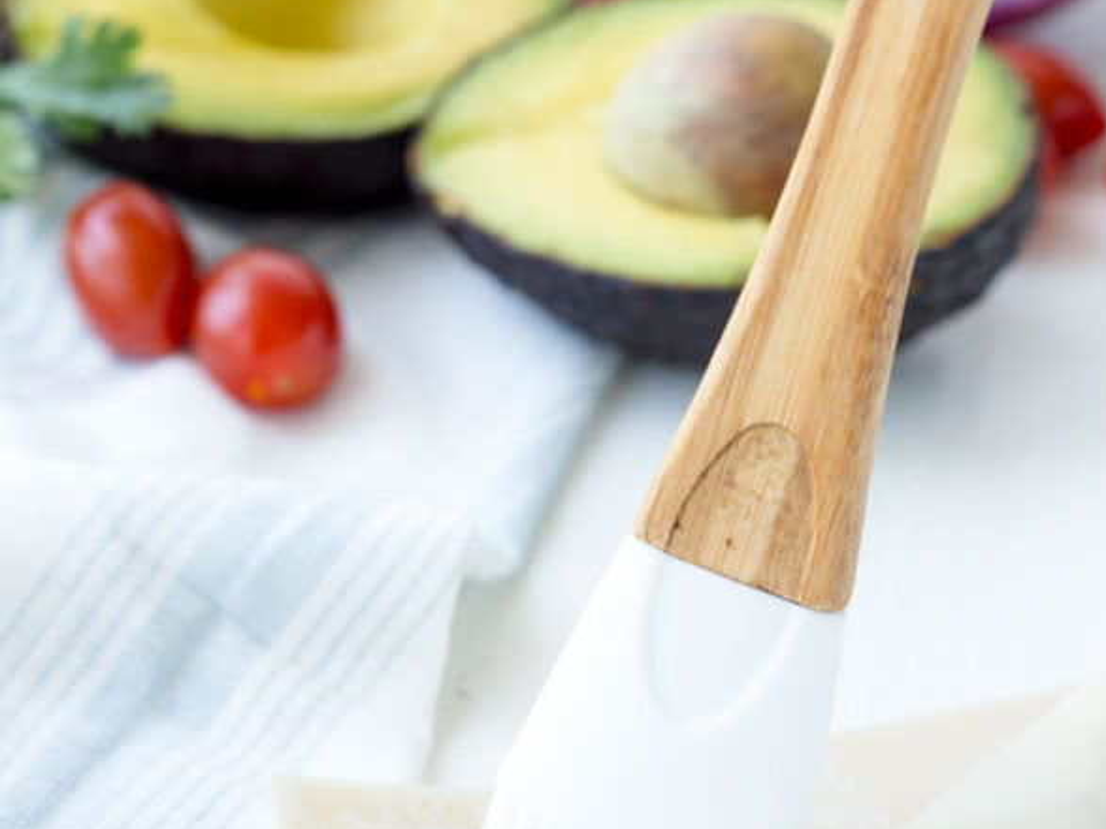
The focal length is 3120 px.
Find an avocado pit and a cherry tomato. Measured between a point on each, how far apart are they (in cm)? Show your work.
Avocado pit: at (716, 112), depth ≈ 47.0 cm
Cherry tomato: at (130, 270), depth ≈ 48.9 cm
Difference across the image ≈ 9.4 cm
Depth difference = 48.9 − 47.0 = 1.9 cm
Distance = √(difference across the image² + depth difference²) = √(9.4² + 1.9²) = 9.6 cm
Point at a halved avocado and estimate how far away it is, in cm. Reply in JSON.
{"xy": [658, 249], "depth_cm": 46.7}
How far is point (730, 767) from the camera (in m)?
0.365
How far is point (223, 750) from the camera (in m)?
0.414
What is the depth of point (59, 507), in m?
0.428
